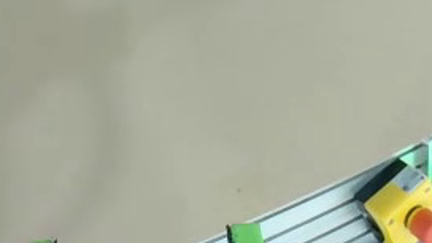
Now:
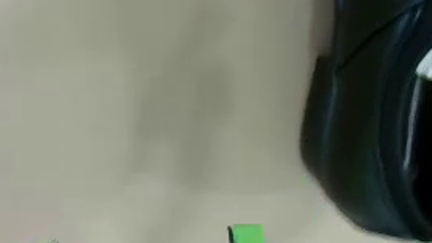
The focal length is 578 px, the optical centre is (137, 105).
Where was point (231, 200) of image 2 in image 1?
[295, 94]
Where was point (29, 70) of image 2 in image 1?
[115, 38]
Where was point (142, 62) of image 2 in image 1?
[202, 5]
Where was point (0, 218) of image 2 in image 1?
[120, 166]
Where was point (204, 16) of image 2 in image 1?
out of view
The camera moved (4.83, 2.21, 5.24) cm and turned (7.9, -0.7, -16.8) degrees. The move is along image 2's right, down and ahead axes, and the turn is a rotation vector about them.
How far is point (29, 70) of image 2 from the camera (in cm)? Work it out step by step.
Match in image 1: (115, 38)
Lens distortion: small
With the camera's turn undone = (115, 38) rotated by (-7.9, 0.7, 16.8) degrees = (131, 114)
Disparity in x = 131 - 29 = 102 px
Pixels from centre = 131 - 137 = -6 px
Depth = (focal length · move right - pixels from centre · move ahead) / disparity = (578 · 4.83 - (-6) · 5.24) / 102 = (2791.74 - (-31.44)) / 102 = 2823.18 / 102 = 27.7 cm
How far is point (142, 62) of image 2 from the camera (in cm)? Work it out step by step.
Match in image 1: (202, 5)
Lens distortion: small
With the camera's turn undone = (202, 5) rotated by (-7.9, 0.7, 16.8) degrees = (223, 108)
Disparity in x = 223 - 142 = 81 px
Pixels from centre = 223 - 137 = 86 px
Depth = (focal length · move right - pixels from centre · move ahead) / disparity = (578 · 4.83 - 86 · 5.24) / 81 = (2791.74 - 450.64) / 81 = 2341.1 / 81 = 28.9 cm
